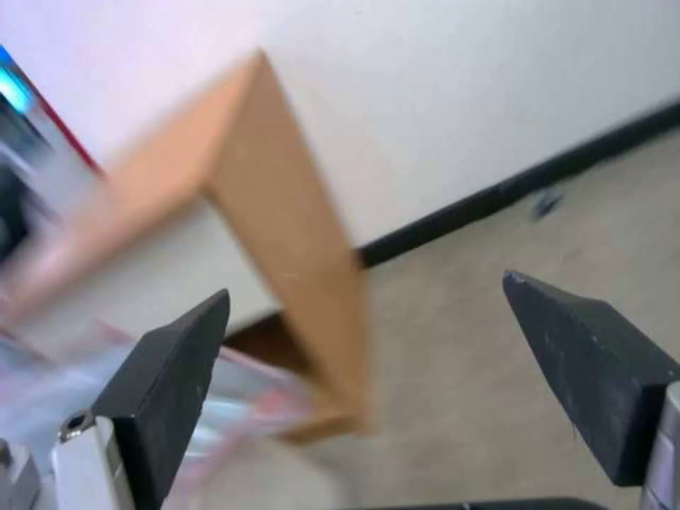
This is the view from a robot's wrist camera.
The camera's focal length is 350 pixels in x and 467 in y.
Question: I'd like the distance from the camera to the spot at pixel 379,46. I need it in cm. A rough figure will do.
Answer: The spot at pixel 379,46 sits about 65 cm away.

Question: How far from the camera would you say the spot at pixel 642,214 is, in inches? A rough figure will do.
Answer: 25 in or so.

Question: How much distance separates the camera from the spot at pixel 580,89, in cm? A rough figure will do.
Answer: Around 71 cm.

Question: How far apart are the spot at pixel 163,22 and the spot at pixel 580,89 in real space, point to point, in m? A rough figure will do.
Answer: It's about 0.82 m.

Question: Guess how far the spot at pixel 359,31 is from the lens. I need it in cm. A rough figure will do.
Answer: I'd estimate 64 cm.

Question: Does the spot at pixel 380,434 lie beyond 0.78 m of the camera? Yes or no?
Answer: no

